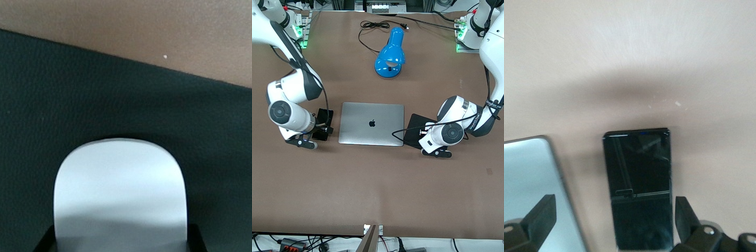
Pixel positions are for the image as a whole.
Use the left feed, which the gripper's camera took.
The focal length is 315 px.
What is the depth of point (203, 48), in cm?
13.0
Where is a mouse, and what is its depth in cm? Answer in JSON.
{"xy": [121, 213], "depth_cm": 13.7}
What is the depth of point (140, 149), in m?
0.131
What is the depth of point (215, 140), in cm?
14.4
